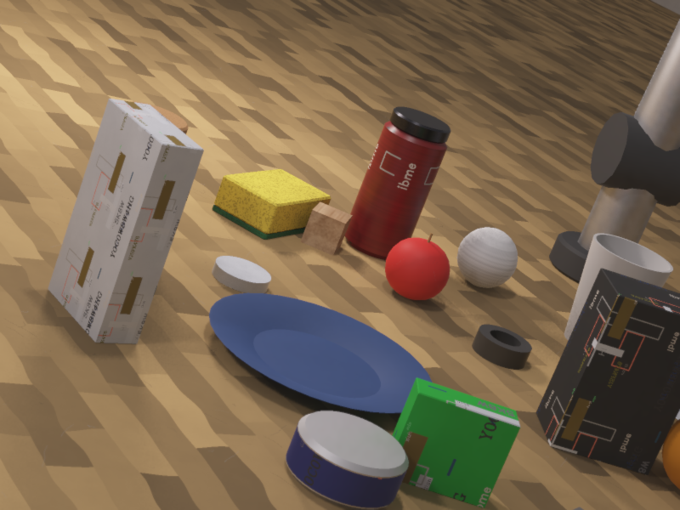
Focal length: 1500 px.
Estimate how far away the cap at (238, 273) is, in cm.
137.1
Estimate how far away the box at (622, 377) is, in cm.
128.9
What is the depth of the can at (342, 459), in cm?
106.0
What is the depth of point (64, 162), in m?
1.515
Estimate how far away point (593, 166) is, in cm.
178.4
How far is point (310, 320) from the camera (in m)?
1.329
